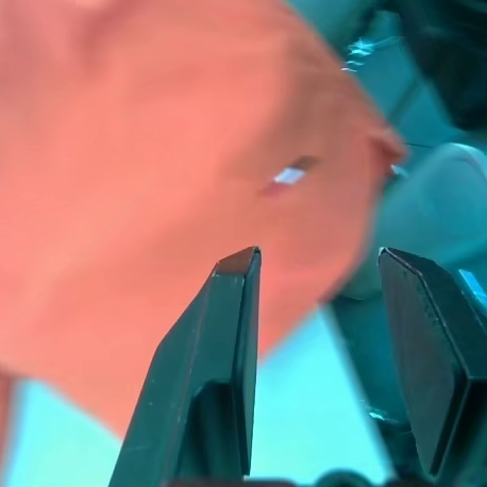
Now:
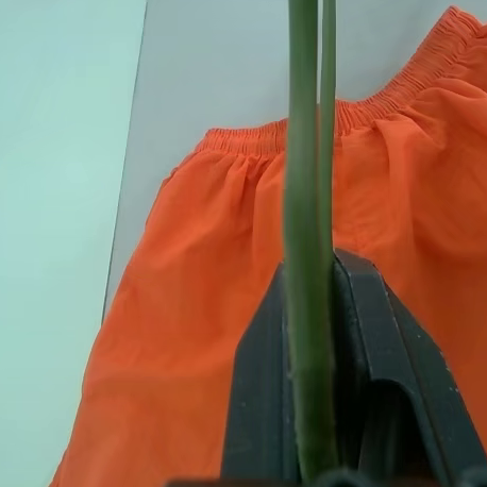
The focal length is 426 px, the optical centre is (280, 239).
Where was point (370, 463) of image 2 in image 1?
on the gripper
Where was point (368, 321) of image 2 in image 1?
on the gripper
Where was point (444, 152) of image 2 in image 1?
out of view
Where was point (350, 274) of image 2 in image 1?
on the gripper
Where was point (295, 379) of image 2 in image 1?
on the gripper
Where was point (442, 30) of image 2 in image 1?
out of view
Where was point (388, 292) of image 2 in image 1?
on the gripper
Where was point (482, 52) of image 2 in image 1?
out of view
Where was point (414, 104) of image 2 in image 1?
out of view
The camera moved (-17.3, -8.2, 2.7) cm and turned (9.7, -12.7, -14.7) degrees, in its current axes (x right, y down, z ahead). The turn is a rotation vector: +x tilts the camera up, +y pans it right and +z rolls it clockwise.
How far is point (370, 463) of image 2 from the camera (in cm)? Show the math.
Same point in image 1: it moves with the camera, so can't triangulate
Estimated depth ≈ 6.4 cm
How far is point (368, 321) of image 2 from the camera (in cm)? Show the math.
Same point in image 1: it moves with the camera, so can't triangulate
Estimated depth ≈ 6.6 cm
